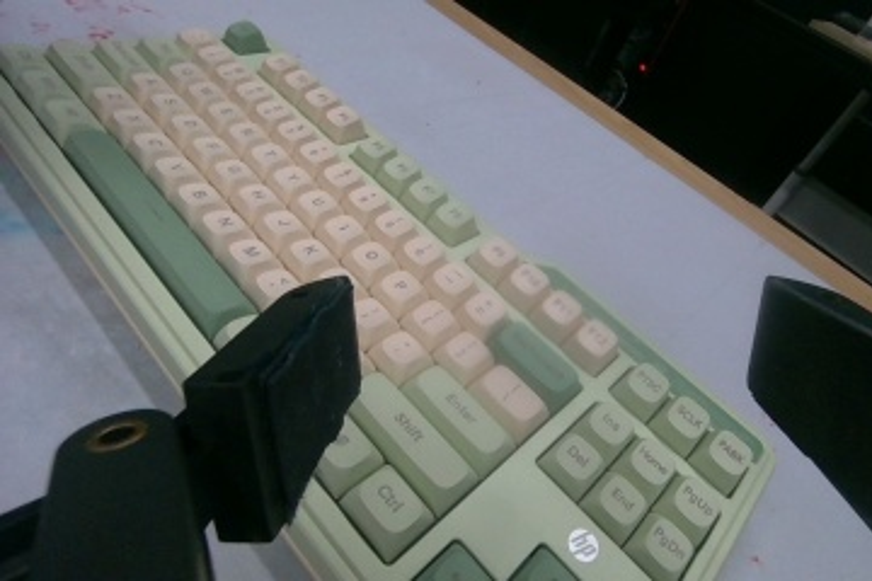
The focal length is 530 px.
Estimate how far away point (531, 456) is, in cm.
17.9
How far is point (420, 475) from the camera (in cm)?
15.8
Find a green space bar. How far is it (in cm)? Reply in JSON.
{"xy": [209, 296], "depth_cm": 17.9}
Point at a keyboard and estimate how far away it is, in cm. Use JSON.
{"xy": [536, 458], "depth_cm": 18.0}
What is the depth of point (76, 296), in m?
0.19
